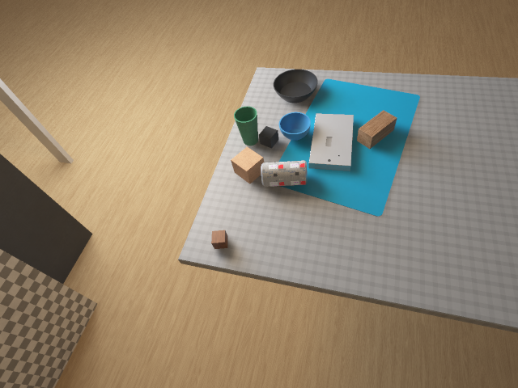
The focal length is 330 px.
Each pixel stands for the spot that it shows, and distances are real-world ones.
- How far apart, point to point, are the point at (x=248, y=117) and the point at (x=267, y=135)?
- about 8.3 centimeters
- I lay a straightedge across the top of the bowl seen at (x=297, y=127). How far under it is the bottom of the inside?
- about 4.7 centimeters
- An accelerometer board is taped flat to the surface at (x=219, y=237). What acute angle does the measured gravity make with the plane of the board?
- about 90°
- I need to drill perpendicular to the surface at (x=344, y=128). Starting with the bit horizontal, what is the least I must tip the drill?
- about 90°
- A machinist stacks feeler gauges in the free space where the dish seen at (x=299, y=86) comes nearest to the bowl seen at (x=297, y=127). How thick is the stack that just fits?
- about 7.9 centimeters
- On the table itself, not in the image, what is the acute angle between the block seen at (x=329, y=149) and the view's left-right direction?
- about 79°
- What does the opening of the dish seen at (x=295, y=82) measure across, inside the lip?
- about 14.3 centimeters
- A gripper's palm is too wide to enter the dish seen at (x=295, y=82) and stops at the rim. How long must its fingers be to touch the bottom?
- about 3.7 centimeters
